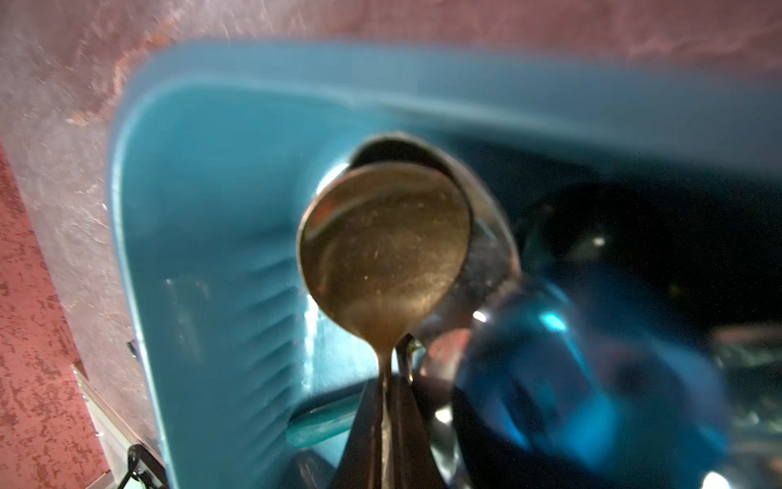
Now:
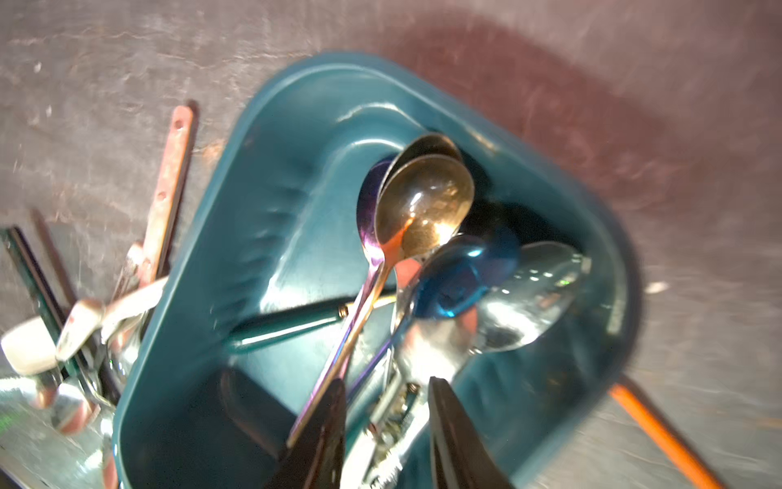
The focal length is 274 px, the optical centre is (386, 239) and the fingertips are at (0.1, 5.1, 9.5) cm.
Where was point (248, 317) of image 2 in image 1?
[300, 403]
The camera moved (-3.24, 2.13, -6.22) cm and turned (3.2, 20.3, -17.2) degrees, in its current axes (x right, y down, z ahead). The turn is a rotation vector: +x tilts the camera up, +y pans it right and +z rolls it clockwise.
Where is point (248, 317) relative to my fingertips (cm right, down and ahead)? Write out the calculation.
In image 1: (300, 403)
Lens distortion: small
Without the rotation = (300, 403) rotated by (-3.2, -20.3, 17.2) degrees = (102, 410)
Disparity in x = 102 - 248 = -146 px
Pixels from centre = 102 - 386 = -284 px
Depth = (focal length * move right - pixels from centre * move ahead) / disparity = (274 * (-3.24) - (-284) * (-6.22)) / (-146) = (-887.76 - 1766.48) / (-146) = -2654.24 / (-146) = 18.2 cm
Right of the camera: about -9.1 cm
Down from the camera: about 4.9 cm
Offset = (right, down, depth) - fingertips = (-9.1, 4.9, 18.2) - (0.1, 5.1, 9.5) = (-9.2, -0.2, 8.7) cm
Between the fingers? no
